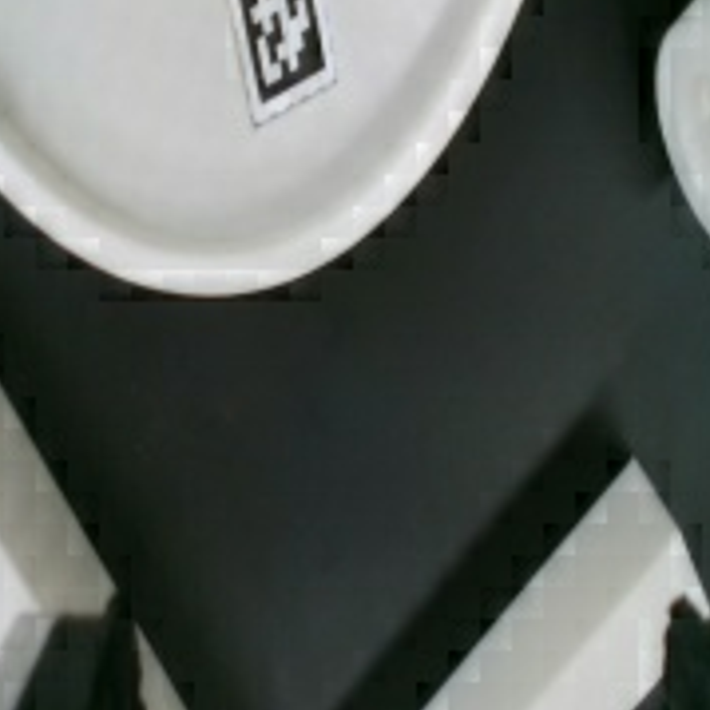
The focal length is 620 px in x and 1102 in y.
Depth of pixel (x=358, y=553) from the viewer? Tell me briefly. Answer: Approximately 0.208 m.
Q: distance between pixel (x=355, y=640) and pixel (x=5, y=172)? Tell me briefly. Answer: I get 0.132 m.
Pixel (x=5, y=172) is how far from the camera? Tell me briefly. Answer: It's roughly 0.162 m from the lens.
Guess how far pixel (x=355, y=640) is from the lens. Tell me briefly. Answer: 0.214 m from the camera.
Relative to the camera, is pixel (x=303, y=156) nearer than pixel (x=315, y=517)? Answer yes or no. Answer: Yes.
How far away from the viewer does pixel (x=652, y=577) sit? Tell me briefly. Answer: It's about 0.184 m away.
Could you work out the distance between pixel (x=652, y=577) and pixel (x=315, y=517)? Tell me briefly. Answer: I get 0.102 m.
